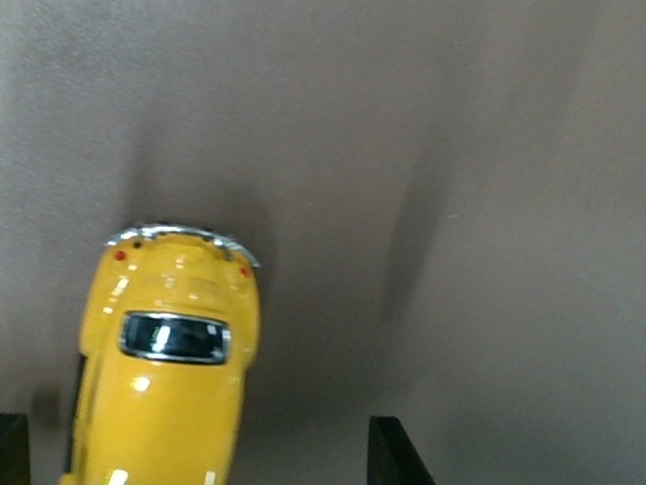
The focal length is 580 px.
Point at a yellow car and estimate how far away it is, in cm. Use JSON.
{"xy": [170, 315], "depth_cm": 13.5}
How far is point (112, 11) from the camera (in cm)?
15.0
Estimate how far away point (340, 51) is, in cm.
15.9
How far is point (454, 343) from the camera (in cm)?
17.7
